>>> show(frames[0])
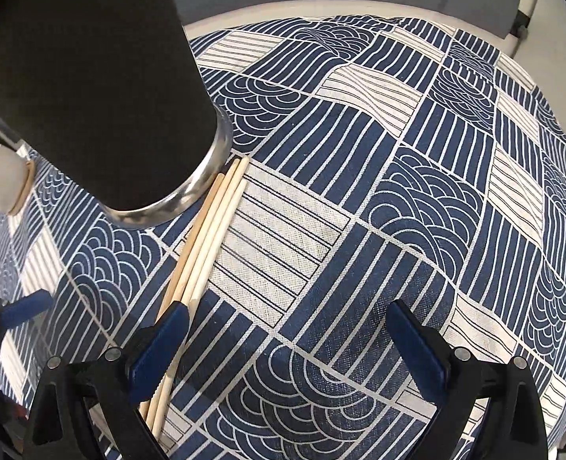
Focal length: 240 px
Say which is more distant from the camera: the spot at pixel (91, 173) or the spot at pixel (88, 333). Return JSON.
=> {"value": "spot at pixel (88, 333)"}
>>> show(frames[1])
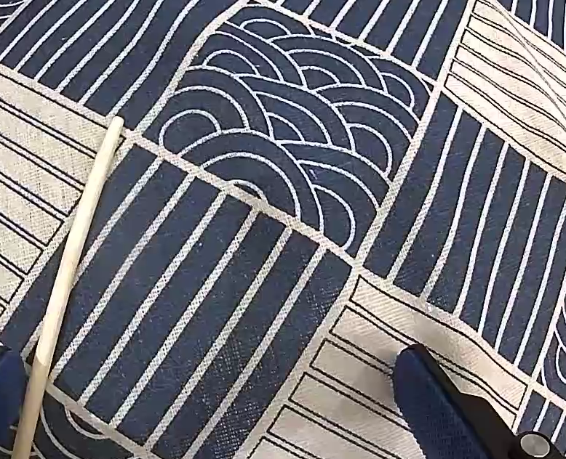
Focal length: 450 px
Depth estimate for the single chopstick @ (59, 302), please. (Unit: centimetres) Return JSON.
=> {"value_cm": 11}
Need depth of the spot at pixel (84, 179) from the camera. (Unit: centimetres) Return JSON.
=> {"value_cm": 12}
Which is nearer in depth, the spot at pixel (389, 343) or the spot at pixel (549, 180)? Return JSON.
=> {"value": "spot at pixel (389, 343)"}
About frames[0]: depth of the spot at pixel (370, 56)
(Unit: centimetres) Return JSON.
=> {"value_cm": 19}
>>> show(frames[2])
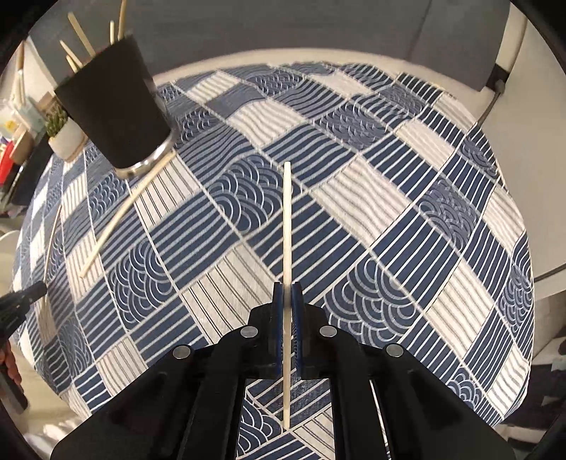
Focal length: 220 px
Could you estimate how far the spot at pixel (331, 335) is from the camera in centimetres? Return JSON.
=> {"value_cm": 8}
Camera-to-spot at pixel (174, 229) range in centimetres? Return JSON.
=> {"value_cm": 19}
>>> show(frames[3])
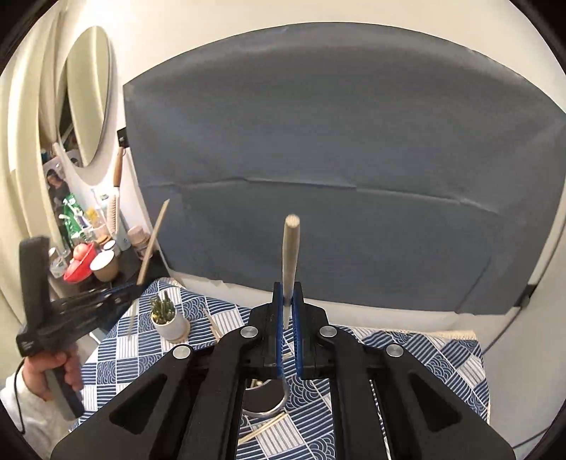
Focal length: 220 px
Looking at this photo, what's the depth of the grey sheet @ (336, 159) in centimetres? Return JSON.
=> {"value_cm": 36}
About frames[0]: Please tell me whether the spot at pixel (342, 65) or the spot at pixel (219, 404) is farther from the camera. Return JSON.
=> {"value": "spot at pixel (342, 65)"}
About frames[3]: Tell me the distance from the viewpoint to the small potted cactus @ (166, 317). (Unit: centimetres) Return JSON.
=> {"value_cm": 42}
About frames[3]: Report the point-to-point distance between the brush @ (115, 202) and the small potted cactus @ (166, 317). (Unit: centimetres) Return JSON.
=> {"value_cm": 36}
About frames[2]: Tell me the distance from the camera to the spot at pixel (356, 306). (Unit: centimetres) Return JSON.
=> {"value_cm": 16}
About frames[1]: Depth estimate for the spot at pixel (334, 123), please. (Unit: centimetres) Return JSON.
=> {"value_cm": 14}
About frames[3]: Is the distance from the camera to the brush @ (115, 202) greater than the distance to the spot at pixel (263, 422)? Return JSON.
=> {"value": true}
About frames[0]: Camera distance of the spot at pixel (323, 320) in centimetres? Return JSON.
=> {"value_cm": 11}
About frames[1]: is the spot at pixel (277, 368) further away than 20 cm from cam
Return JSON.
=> {"value": false}
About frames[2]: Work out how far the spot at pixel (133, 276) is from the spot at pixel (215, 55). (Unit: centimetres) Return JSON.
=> {"value_cm": 46}
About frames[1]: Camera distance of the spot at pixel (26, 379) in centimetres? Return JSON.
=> {"value_cm": 10}
